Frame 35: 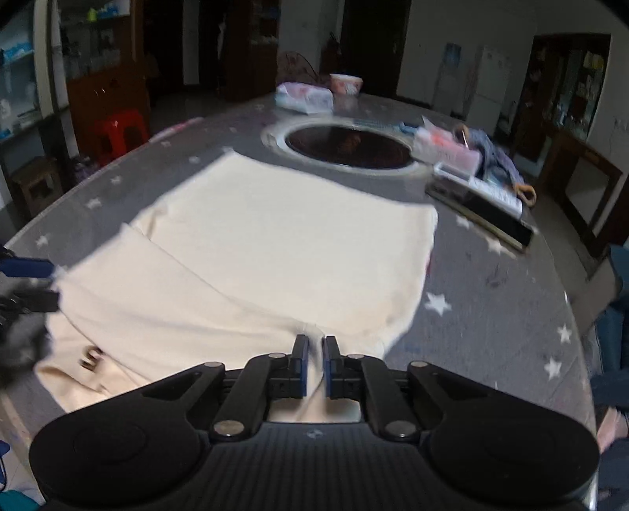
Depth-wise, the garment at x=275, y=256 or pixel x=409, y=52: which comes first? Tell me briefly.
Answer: The garment at x=275, y=256 is in front.
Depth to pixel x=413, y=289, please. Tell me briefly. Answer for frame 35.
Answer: About 0.225 meters.
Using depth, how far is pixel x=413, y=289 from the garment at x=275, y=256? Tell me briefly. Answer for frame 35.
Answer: Roughly 0.116 meters.
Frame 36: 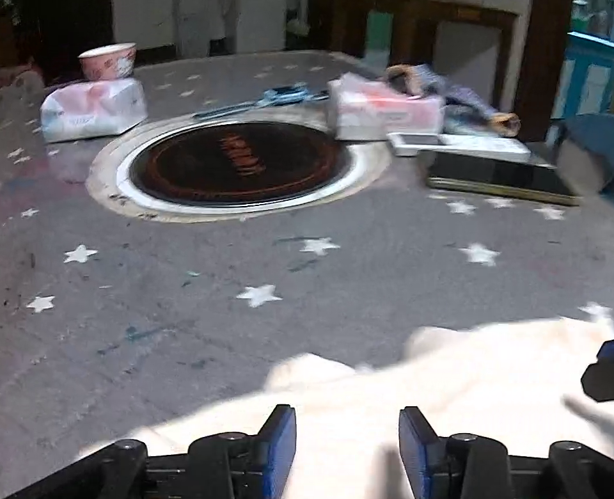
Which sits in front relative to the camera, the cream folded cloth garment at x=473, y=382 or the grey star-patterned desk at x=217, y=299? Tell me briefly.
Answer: Closer: the cream folded cloth garment
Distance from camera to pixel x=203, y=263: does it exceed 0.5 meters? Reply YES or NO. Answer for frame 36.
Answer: NO.
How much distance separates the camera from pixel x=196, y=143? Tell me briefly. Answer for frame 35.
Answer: Around 0.442 meters.
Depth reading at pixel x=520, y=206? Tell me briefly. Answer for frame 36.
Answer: 0.408 meters.
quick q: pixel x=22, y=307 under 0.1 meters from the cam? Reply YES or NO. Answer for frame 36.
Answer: NO.
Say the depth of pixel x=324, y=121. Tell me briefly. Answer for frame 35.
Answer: Roughly 0.577 meters from the viewpoint.
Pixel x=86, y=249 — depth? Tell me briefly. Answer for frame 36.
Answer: The camera is 0.338 meters from pixel x=86, y=249.
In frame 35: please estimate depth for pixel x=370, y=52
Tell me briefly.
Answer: Roughly 3.552 meters from the viewpoint.
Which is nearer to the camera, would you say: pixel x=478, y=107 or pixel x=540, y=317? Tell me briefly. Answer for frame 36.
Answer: Pixel x=540, y=317, I think.
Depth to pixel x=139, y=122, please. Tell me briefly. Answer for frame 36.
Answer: About 0.586 meters from the camera.
